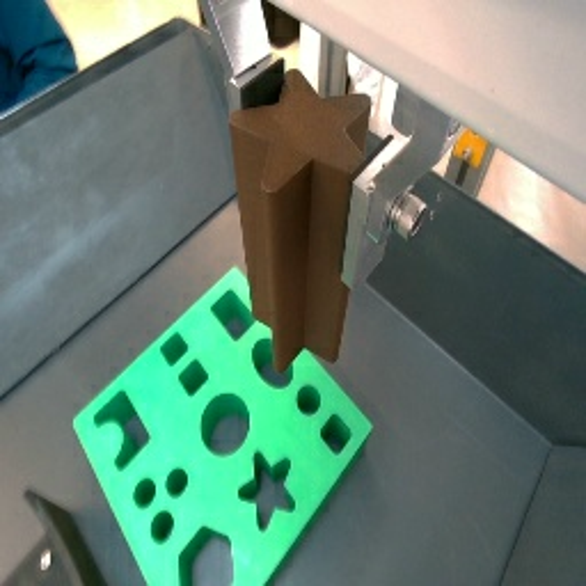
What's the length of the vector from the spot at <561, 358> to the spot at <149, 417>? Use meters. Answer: 0.434 m or so.
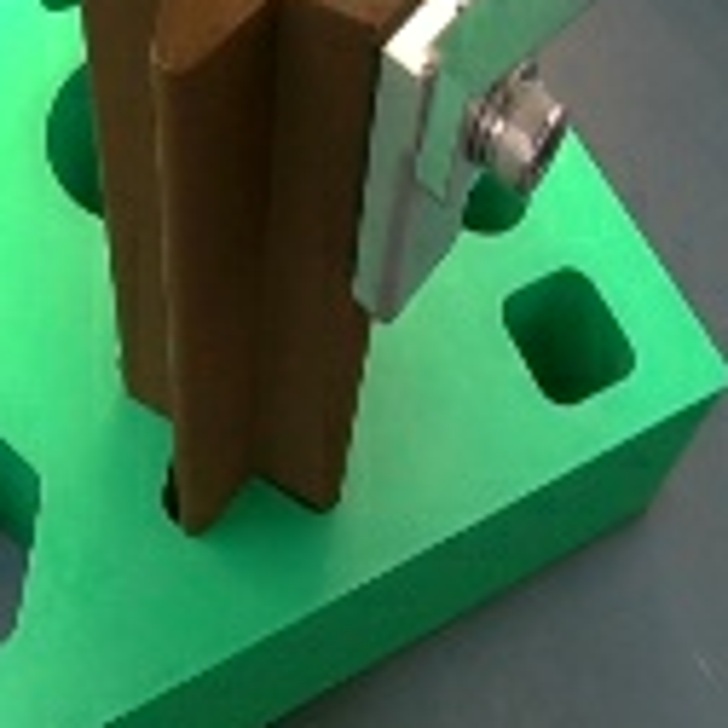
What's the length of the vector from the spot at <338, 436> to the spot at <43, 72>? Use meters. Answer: 0.129 m or so.
